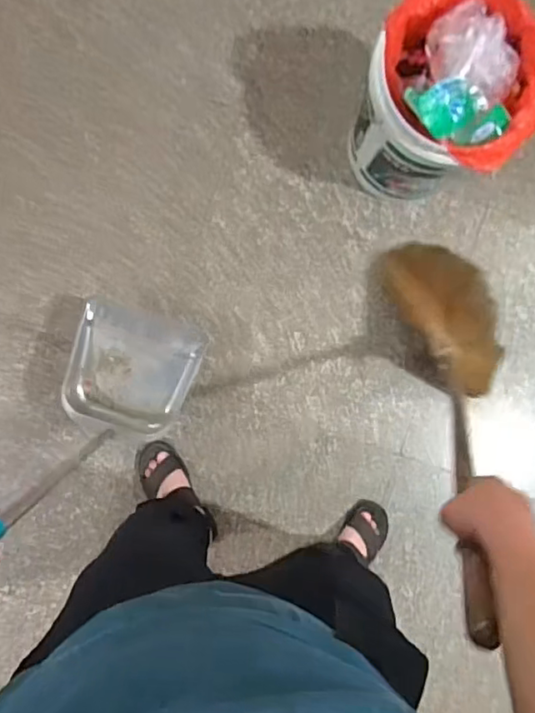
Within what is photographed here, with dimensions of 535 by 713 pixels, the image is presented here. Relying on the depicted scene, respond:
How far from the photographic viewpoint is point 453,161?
1.103 m

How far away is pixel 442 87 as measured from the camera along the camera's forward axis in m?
1.089

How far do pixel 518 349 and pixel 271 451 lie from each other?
0.630 metres

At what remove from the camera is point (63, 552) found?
51.77 inches

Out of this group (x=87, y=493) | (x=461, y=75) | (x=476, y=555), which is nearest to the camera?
(x=476, y=555)

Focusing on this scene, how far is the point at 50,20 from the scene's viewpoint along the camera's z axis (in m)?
1.411

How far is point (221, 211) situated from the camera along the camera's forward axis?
4.602ft

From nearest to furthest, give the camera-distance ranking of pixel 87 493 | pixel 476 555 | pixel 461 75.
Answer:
1. pixel 476 555
2. pixel 461 75
3. pixel 87 493

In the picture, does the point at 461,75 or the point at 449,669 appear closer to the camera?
the point at 461,75

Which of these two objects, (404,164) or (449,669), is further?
(449,669)

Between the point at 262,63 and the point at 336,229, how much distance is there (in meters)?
0.396

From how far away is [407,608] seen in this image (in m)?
1.359

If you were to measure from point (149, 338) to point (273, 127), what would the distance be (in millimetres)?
570

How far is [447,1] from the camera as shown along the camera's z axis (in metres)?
1.118

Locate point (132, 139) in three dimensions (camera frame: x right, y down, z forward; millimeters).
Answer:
(-306, -475, 1414)

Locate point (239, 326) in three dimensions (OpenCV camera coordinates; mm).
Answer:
(-65, -61, 1383)

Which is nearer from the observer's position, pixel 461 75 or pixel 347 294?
pixel 461 75

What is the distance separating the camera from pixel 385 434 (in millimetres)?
1386

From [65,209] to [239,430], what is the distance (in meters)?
0.625

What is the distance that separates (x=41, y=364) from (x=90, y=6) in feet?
2.575

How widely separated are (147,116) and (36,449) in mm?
793

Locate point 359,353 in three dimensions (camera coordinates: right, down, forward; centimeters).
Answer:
(21.3, 0.1, 139.9)

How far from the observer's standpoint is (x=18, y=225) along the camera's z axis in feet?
4.479
